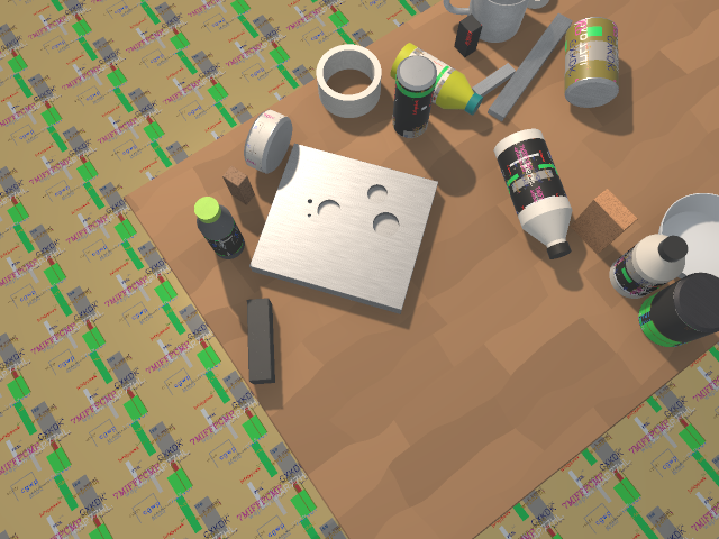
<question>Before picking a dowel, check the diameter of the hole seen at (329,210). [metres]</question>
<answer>0.033 metres</answer>
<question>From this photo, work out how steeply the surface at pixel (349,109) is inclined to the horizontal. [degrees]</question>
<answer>90 deg</answer>
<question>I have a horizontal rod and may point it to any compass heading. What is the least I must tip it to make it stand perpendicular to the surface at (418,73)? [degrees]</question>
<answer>90 deg</answer>
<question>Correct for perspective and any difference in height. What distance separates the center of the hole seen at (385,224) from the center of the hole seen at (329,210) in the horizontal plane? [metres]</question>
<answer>0.082 metres</answer>
